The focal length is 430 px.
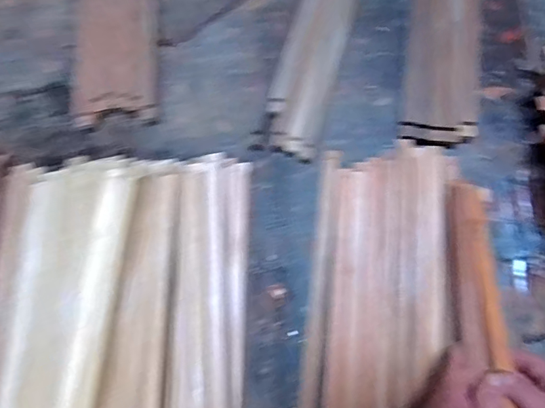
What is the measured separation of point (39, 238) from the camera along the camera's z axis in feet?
2.06

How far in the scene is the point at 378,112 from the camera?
603 millimetres

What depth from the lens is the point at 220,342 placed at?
1.783ft

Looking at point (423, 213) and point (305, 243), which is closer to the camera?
point (423, 213)

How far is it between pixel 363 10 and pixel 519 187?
361mm

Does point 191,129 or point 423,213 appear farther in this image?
point 191,129

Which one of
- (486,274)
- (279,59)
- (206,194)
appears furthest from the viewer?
(279,59)

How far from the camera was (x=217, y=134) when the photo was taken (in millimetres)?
683

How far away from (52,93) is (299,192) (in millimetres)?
463

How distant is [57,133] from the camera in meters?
0.74

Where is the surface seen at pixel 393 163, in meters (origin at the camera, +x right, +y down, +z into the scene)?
(0.165, -0.055, 0.560)

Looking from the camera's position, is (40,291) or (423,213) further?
(40,291)

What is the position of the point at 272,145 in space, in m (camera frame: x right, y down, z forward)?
(0.003, -0.086, 0.629)

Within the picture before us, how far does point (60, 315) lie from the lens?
58.1 centimetres

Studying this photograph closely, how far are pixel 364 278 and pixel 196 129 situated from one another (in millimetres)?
352

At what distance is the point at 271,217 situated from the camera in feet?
2.04

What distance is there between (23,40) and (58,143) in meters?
0.21

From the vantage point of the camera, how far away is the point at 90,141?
28.21 inches

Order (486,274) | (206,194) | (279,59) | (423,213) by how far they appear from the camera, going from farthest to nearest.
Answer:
(279,59)
(206,194)
(423,213)
(486,274)

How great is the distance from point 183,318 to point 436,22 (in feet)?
1.77

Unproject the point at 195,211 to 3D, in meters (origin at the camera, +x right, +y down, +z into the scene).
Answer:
(-0.099, 0.009, 0.587)

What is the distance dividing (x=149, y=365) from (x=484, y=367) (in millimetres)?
386

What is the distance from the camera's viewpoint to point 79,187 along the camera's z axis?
0.63 metres
